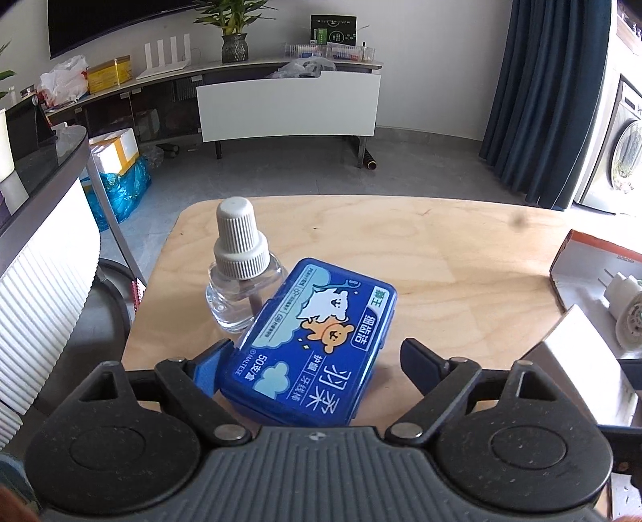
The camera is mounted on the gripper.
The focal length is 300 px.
**How much distance separates the camera from pixel x=541, y=166? Roughly is fine. Reply in plain English.**
Looks like 36 in.

**How much distance separates the camera from pixel x=315, y=229? Roughly is fine. Reply in plain English.**
Looks like 10 in.

**How much distance separates the camera from pixel x=224, y=263? Roughly is fine. Reply in plain English.**
Looks like 6 in.

